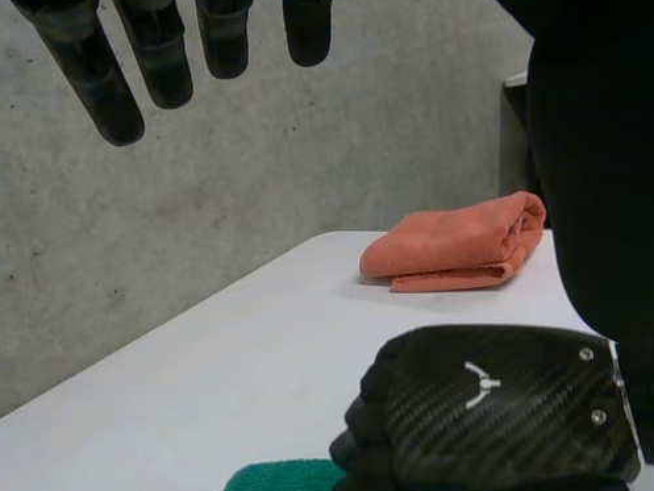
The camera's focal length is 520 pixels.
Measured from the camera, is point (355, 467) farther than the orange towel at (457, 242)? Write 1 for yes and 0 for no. 0
